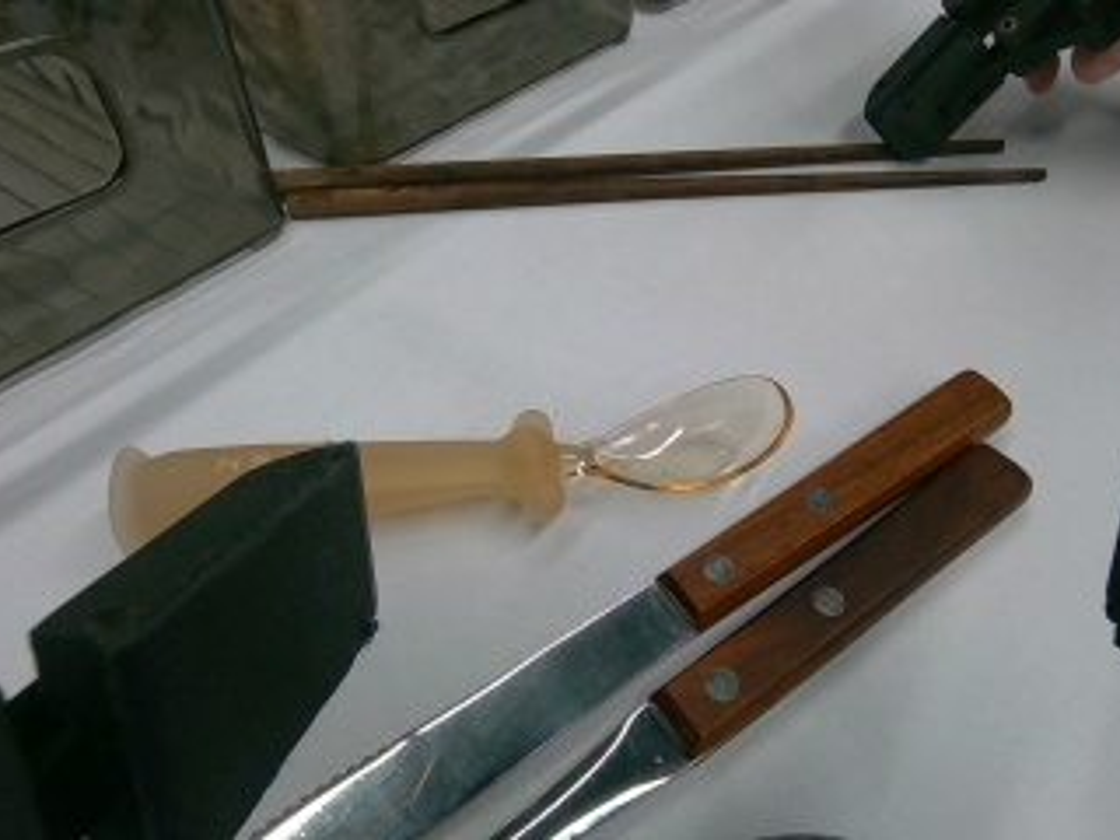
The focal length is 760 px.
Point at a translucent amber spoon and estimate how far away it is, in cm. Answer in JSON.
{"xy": [715, 428], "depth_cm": 18.0}
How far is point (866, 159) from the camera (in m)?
0.272
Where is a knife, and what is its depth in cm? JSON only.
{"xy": [750, 670], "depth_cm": 13.3}
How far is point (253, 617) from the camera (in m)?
0.063
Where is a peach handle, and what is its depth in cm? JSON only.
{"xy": [421, 474], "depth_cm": 14.9}
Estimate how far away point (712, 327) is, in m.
0.205
